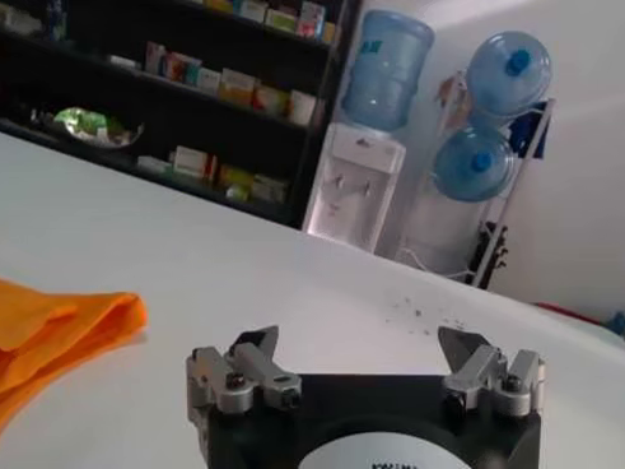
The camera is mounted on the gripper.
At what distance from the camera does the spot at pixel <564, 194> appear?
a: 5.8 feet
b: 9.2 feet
a
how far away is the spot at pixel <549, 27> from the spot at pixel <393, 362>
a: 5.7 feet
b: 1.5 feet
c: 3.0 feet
a
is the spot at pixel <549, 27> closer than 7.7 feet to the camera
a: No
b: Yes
b
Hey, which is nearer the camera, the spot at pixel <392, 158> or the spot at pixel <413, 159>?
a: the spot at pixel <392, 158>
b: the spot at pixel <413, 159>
a
